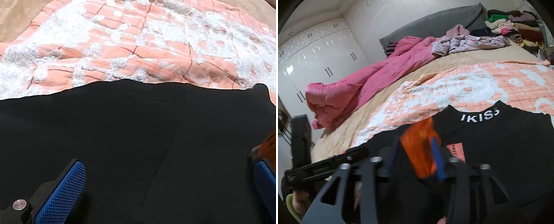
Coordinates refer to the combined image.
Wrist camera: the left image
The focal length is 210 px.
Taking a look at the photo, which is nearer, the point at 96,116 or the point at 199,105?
the point at 96,116

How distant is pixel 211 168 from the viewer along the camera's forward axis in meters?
0.183

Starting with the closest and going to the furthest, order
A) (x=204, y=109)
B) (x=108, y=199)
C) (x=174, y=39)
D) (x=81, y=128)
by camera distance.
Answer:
(x=108, y=199), (x=81, y=128), (x=204, y=109), (x=174, y=39)

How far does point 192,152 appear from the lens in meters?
0.188

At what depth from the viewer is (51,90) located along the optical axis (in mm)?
200

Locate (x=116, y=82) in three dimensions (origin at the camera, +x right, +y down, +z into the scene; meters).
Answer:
(-0.021, -0.029, 0.201)

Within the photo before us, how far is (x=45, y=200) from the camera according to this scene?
80 millimetres

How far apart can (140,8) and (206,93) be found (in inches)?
7.69

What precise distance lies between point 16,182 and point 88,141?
73mm

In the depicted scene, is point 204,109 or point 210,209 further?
point 204,109

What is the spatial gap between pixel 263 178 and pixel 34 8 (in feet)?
1.199

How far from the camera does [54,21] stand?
25.3 centimetres

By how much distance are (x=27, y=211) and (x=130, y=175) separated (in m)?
0.101

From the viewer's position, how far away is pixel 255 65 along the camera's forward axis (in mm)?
311

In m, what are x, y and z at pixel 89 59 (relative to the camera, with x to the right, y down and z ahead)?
(-0.055, -0.057, 0.222)

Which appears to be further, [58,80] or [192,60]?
[192,60]

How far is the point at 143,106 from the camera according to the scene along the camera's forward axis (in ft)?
0.651

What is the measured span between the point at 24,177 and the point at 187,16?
352 mm

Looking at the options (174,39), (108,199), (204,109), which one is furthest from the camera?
(174,39)

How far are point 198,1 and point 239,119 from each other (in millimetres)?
328

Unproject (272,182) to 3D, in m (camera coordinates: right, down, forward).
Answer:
(0.065, 0.036, 0.082)

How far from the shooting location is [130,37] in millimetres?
279

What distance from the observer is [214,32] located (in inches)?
13.56
